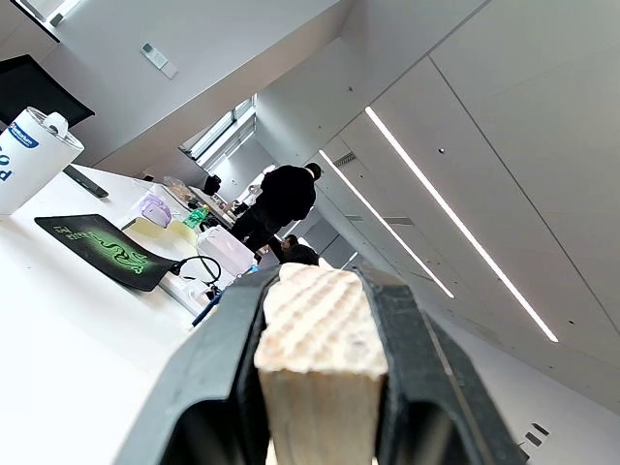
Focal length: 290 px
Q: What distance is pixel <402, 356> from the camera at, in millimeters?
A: Somewhere near 54 millimeters.
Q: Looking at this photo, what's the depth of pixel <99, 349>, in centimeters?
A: It's about 41.0 centimeters away.
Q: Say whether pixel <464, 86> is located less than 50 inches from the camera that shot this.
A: No
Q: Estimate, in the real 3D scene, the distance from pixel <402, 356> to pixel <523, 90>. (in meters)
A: ~2.566 meters
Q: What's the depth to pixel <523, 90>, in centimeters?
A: 193.6 centimeters, roughly.
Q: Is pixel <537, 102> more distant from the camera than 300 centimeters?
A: No
